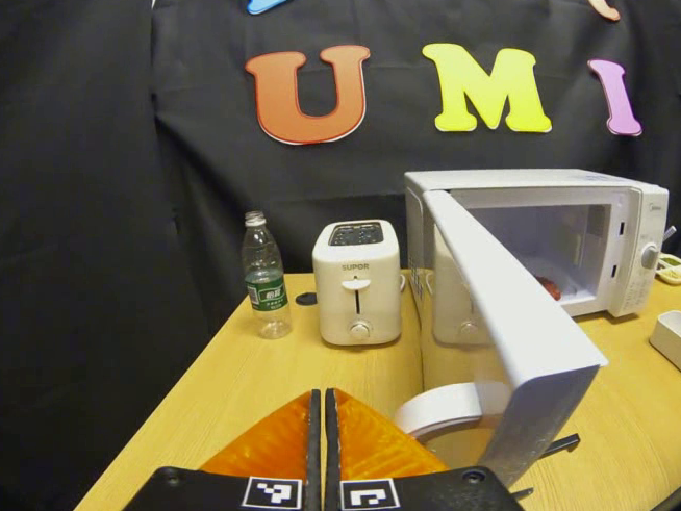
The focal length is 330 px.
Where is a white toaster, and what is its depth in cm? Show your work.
Position in the image: (357, 251)
Endpoints: (315, 285), (401, 279)
Span in the image = sqrt((401 - 315)^2 + (285 - 279)^2) = 86 px
Actual span ≈ 12.4 cm
Distance = focal length * actual span / span in the image = 330 * 12.4 / 86 = 47.6 cm
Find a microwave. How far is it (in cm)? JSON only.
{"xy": [532, 240], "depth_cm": 63.1}
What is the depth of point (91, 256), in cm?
61.4
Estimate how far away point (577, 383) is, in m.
0.074
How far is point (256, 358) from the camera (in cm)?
48.5
